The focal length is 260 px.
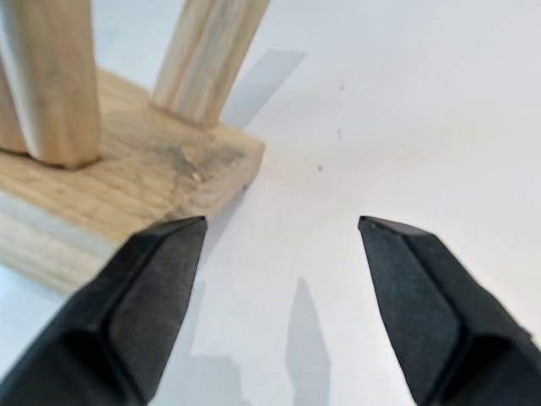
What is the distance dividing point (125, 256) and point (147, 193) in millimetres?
48

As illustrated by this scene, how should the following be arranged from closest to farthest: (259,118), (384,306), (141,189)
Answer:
(384,306) → (141,189) → (259,118)

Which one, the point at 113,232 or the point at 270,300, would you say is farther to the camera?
the point at 270,300

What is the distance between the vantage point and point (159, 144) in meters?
0.134

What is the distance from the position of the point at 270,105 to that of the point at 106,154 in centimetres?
14.6

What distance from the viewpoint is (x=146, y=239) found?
0.070 m

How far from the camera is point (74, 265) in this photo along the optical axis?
4.05 inches

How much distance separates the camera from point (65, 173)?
3.95 inches

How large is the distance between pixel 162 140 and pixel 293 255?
0.097m

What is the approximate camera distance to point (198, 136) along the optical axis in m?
0.152

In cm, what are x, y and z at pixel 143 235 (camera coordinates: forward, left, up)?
(7.2, 3.7, -0.6)

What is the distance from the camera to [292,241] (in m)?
0.158

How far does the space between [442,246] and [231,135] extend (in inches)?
5.27

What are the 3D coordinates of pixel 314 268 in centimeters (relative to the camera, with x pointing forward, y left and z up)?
(14.7, -2.4, -3.0)

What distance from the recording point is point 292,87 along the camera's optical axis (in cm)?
22.9

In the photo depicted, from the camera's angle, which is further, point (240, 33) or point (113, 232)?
point (240, 33)

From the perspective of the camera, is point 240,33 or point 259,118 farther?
point 259,118

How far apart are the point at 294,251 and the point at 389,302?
0.260 feet

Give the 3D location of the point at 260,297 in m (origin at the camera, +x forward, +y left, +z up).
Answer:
(0.142, 0.007, -0.045)

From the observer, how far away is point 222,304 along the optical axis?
142 millimetres

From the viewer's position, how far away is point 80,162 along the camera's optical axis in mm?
102

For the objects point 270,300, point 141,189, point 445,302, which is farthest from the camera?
point 270,300
